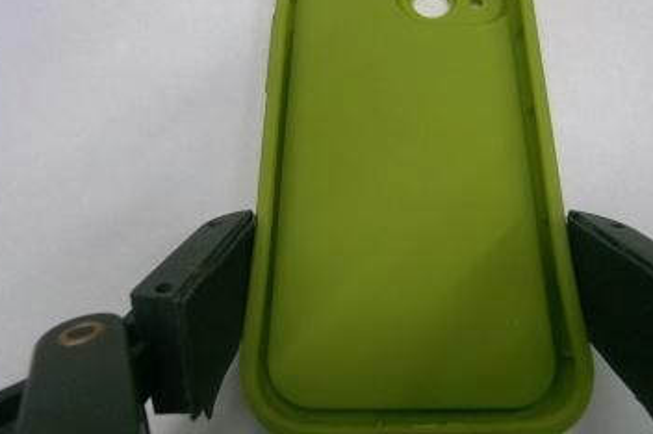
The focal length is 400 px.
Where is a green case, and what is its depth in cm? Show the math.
Position in the image: (416, 336)
Edge pixels: (258, 211), (563, 211)
Apparent size = 563 - 258 = 305 px
True size ≈ 6.9 cm
Depth = focal length × true size / apparent size = 400 × 6.9 / 305 = 9.0 cm
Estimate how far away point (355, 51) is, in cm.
11.1
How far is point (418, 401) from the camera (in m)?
0.09
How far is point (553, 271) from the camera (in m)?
0.09
